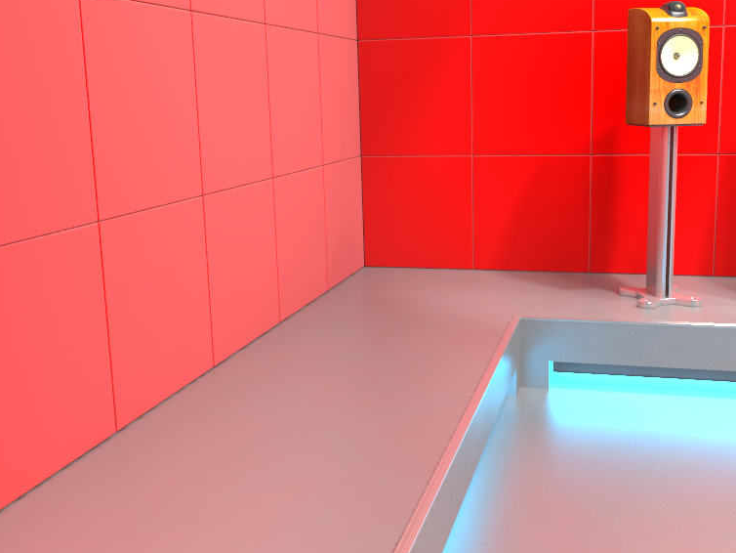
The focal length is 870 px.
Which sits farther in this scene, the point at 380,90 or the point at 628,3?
the point at 380,90

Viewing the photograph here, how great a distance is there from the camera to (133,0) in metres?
2.07

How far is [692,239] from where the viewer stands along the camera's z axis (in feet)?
11.5

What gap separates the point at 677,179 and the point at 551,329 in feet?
3.30

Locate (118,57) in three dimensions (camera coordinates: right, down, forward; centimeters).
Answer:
(-58, -51, 201)

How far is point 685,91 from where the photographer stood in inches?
114

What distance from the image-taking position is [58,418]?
1855 mm

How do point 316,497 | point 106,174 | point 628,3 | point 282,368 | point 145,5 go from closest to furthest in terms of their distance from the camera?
point 316,497
point 106,174
point 145,5
point 282,368
point 628,3

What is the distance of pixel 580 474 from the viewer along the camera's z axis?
7.63 feet

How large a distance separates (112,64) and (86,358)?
2.19 feet

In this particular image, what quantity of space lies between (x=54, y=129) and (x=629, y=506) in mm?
1595

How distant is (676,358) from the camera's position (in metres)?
2.84

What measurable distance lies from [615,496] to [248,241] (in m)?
1.32

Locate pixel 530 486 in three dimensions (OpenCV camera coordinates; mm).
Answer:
(426, 548, 2269)

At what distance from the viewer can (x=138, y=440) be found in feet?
6.63

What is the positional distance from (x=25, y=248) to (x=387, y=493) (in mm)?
859

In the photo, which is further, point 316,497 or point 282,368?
point 282,368

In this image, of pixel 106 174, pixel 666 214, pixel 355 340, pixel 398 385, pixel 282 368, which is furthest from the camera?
pixel 666 214

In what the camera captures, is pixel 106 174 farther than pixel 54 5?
Yes

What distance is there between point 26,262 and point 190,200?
0.68 m

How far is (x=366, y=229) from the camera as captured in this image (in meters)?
3.90

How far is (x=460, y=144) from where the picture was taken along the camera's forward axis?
3.70m

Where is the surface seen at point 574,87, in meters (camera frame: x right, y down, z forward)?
(0.85, -0.78, 3.51)
